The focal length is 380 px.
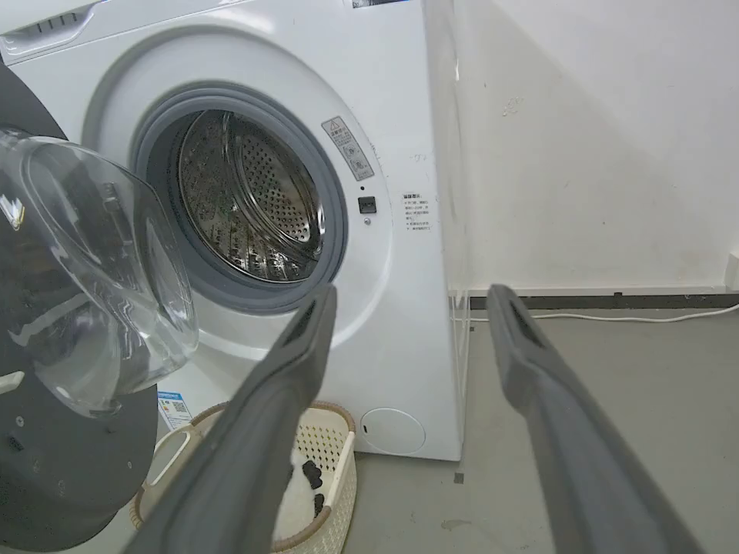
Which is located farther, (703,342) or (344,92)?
(703,342)

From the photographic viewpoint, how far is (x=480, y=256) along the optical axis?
1020 millimetres

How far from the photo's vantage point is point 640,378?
2.472ft

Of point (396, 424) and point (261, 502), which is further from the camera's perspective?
point (396, 424)

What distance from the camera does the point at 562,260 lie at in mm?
959

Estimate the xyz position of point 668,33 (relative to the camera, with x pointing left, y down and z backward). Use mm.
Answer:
(-607, -498, -689)

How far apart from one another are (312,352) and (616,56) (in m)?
0.97

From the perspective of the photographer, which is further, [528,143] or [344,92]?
[528,143]

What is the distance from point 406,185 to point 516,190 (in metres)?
0.58

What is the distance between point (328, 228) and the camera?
52.4cm

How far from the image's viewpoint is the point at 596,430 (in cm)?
6.4

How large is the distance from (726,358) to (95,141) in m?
1.26

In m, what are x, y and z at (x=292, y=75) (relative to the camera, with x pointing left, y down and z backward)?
(0.090, -0.239, -0.449)

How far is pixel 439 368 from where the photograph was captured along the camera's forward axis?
556 mm

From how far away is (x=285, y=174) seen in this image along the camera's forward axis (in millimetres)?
896

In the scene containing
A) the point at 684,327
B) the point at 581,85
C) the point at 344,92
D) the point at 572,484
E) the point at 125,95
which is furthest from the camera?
the point at 684,327

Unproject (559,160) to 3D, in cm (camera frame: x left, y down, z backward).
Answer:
(-45.1, -27.9, -85.7)

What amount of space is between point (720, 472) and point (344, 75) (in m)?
0.81

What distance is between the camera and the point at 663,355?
79.4cm

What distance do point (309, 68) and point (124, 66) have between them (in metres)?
0.27

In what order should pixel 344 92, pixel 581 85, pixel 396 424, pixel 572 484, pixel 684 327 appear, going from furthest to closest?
pixel 684 327, pixel 581 85, pixel 396 424, pixel 344 92, pixel 572 484

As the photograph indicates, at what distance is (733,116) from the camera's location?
71.6cm
